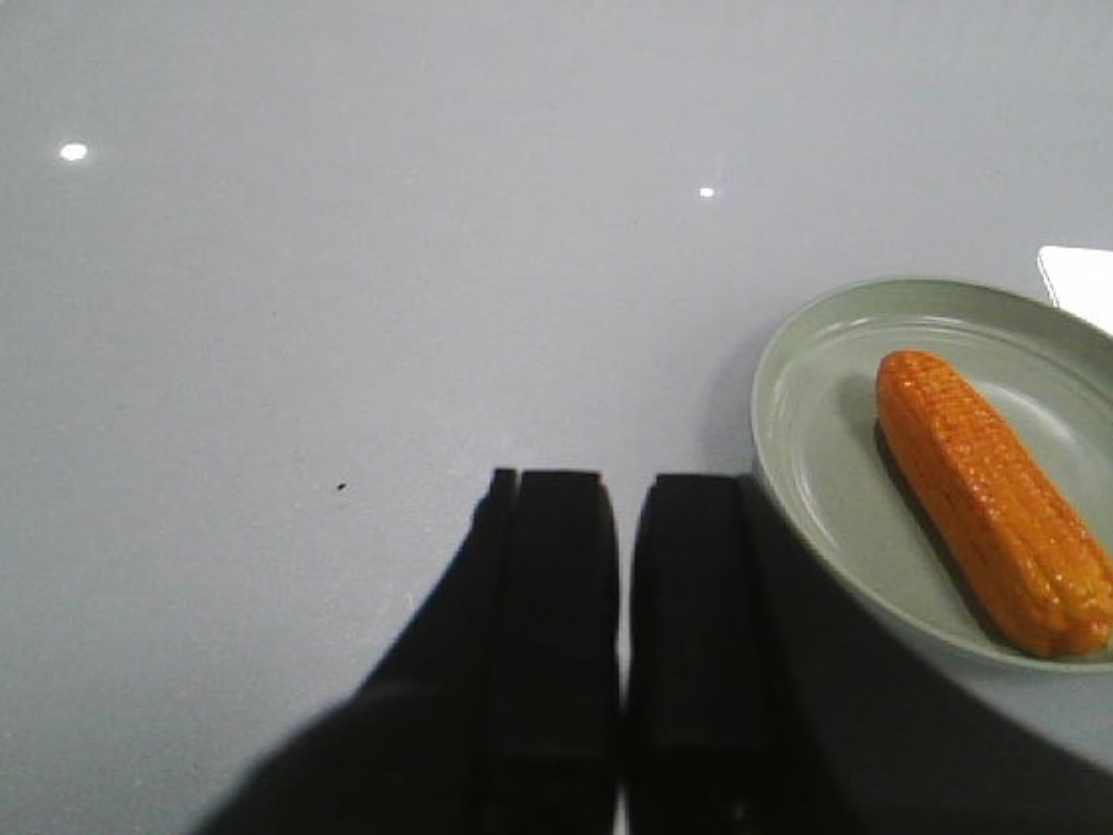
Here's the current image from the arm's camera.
Question: Estimate the distance from the camera to the plate.
Answer: 408 millimetres

Question: How much is the width of the corn?
Answer: 48 millimetres

Question: Please report the distance between the lens and the corn.
Answer: 361 millimetres

Question: Length of the corn?
Answer: 131 millimetres

